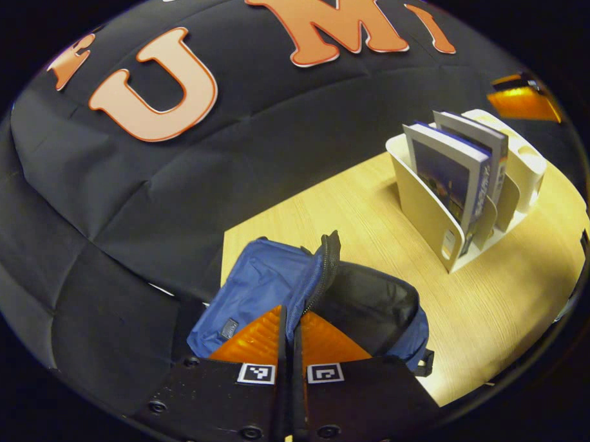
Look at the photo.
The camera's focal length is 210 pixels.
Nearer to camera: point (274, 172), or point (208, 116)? point (208, 116)
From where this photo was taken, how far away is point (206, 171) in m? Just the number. 0.536
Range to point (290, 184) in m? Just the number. 0.655
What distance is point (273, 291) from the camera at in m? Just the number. 0.360
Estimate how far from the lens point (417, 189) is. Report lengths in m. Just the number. 0.326
